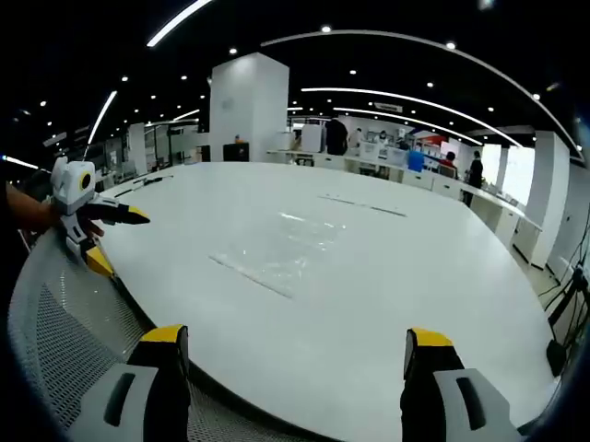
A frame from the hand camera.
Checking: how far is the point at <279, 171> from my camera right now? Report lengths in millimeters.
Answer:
It's 1047 mm away.
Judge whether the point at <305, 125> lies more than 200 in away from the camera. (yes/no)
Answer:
No.
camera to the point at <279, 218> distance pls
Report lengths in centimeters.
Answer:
That's 46.9 cm.
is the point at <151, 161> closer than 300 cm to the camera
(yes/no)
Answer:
No.
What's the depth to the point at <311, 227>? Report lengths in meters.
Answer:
Somewhere near 0.427 m.
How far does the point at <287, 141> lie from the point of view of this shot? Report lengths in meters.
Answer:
The point at <287, 141> sits about 2.613 m away.
